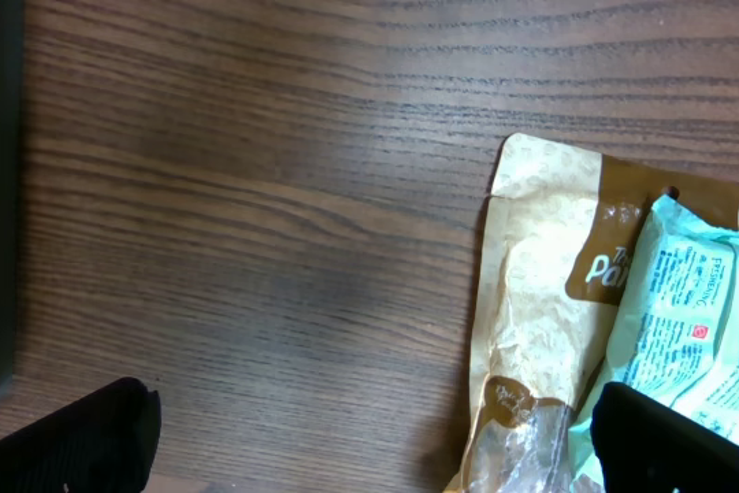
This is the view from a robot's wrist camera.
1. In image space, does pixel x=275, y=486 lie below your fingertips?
yes
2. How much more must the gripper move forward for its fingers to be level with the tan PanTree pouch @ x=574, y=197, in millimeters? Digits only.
107
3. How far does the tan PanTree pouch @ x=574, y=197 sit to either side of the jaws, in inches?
right by 3.5
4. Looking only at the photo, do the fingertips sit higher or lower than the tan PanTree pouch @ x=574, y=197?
lower
